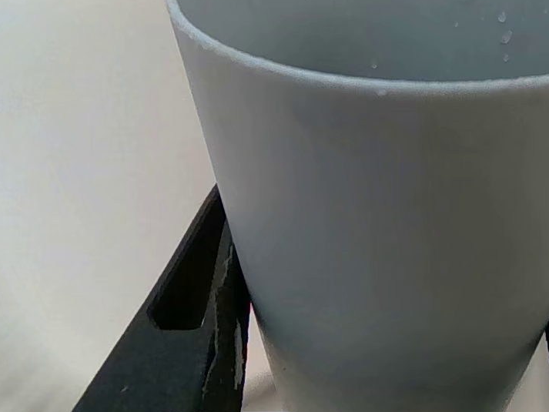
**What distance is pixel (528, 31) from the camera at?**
Close to 9.1 centimeters.

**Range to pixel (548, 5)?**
Looks like 8.5 centimeters.

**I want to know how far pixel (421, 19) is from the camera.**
10.4 centimeters or so.

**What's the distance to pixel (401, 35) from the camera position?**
Its depth is about 10.7 centimeters.

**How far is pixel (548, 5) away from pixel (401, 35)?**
Best guess: 3.1 centimeters.

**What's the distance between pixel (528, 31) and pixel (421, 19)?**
Around 2.3 centimeters.

